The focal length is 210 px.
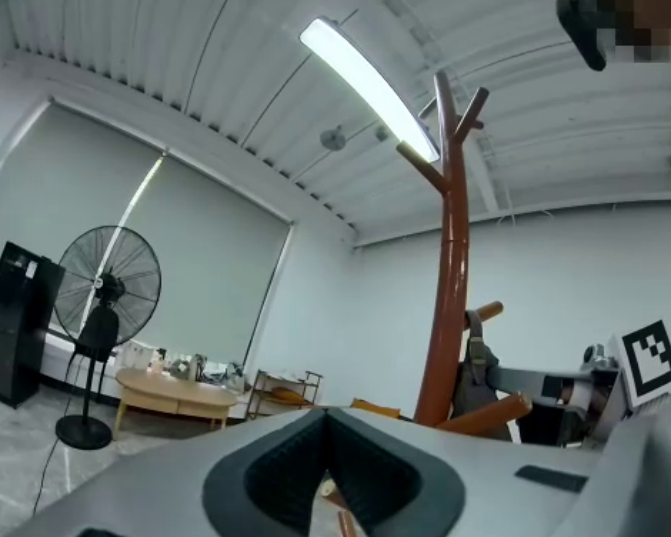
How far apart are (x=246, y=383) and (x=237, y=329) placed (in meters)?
0.608

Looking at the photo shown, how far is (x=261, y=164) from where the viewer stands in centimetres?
238.8

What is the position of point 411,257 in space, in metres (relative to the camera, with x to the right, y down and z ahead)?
(0.927, -0.144, 2.582)

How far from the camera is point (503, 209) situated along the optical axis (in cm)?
178.9

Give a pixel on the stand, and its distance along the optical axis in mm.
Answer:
(447, 297), 212 mm

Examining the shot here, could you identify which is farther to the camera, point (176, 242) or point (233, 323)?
point (233, 323)

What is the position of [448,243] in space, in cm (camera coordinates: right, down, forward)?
(13.1, -3.2, 23.9)

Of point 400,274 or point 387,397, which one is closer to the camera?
point 387,397

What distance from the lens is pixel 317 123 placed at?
1810 millimetres

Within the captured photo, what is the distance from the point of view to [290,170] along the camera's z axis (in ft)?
8.008

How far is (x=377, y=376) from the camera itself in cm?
213.1

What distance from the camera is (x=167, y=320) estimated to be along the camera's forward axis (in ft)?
5.706

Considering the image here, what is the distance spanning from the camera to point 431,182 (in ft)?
0.891

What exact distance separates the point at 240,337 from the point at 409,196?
246.2 centimetres

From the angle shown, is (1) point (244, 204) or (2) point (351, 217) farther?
(2) point (351, 217)

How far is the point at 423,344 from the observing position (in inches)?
77.62

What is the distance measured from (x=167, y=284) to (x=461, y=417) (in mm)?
2417

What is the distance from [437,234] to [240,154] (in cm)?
242.2
